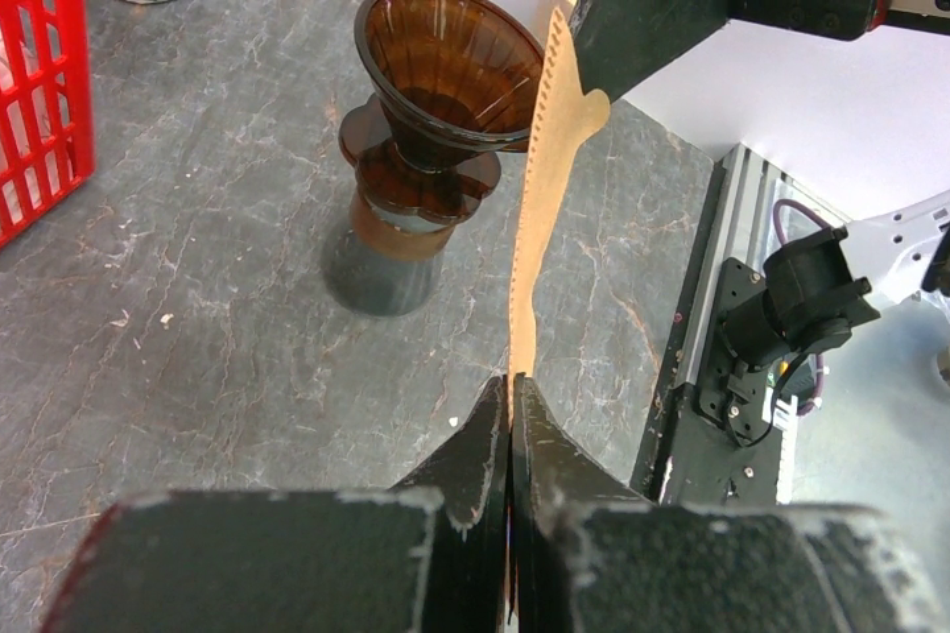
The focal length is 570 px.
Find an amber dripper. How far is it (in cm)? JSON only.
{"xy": [450, 56], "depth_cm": 32.1}
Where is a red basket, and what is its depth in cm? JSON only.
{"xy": [23, 132], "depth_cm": 30.0}
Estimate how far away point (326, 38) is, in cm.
53.3
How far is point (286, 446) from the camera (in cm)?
36.6
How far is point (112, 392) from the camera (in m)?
0.340
